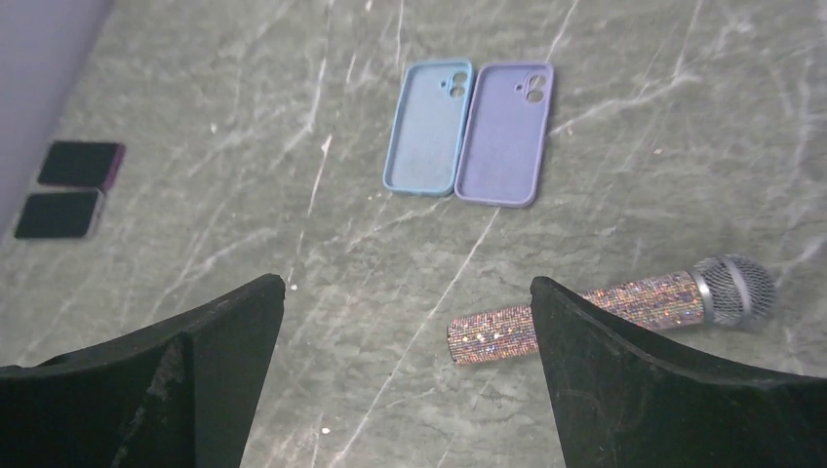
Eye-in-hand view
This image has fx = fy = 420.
**Question:** So how far away from us is the purple case seen at (503, 132) in this picture? In centimeters, please. Tell me briefly.
**Answer:** 41.7 cm from the camera.

**Question:** So how far away from us is the blue case seen at (426, 128) in this picture? In centimeters, please. Tell me briefly.
**Answer:** 44.3 cm from the camera.

**Question:** is the purple case seen at (503, 132) thinner than 5 cm across
**Answer:** Nope

